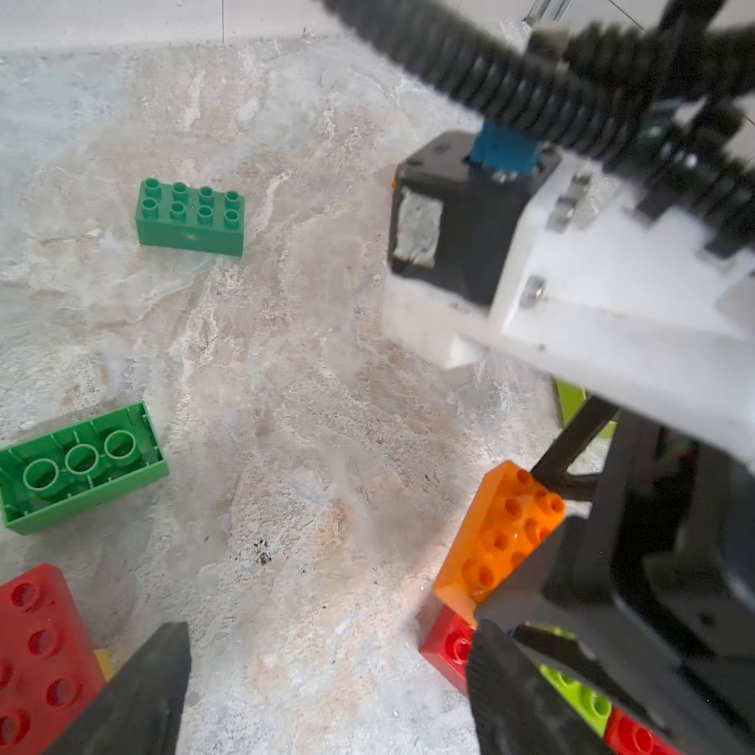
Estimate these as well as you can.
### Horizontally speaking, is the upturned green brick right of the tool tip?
Nope

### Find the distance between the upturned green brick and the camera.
0.187 metres

